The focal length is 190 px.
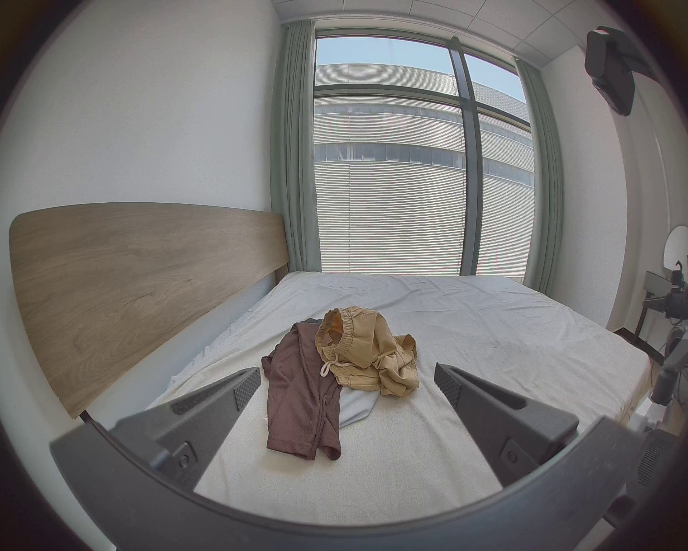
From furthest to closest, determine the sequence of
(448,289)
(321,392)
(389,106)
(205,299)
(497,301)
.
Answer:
(389,106)
(448,289)
(497,301)
(205,299)
(321,392)

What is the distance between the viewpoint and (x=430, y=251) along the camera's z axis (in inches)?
62.10

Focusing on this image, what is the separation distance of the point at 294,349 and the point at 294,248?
1.07 metres

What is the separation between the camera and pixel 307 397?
1.149 feet

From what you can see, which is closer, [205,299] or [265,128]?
[205,299]

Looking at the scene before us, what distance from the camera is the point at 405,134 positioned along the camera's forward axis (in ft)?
4.38

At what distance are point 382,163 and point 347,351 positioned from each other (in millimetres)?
1536

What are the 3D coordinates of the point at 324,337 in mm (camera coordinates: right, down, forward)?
(-58, 186, 545)

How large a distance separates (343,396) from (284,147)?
1587 millimetres

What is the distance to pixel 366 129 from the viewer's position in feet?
4.40

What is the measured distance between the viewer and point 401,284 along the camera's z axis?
122.7 centimetres

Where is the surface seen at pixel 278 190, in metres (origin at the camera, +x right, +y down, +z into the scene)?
(-0.513, -0.670, 1.340)

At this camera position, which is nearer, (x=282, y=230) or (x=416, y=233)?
(x=282, y=230)

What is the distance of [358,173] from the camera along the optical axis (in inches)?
56.71

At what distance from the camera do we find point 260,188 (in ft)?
3.81

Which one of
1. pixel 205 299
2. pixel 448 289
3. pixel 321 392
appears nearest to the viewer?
pixel 321 392

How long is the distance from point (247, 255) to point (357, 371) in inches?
30.79

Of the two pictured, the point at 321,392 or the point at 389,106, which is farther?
the point at 389,106

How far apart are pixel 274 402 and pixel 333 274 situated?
117.0 cm

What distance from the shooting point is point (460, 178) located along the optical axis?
1.41m

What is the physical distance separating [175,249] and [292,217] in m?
1.00

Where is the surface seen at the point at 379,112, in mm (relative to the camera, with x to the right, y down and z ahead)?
(316, -1436, 1296)

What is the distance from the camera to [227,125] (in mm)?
689
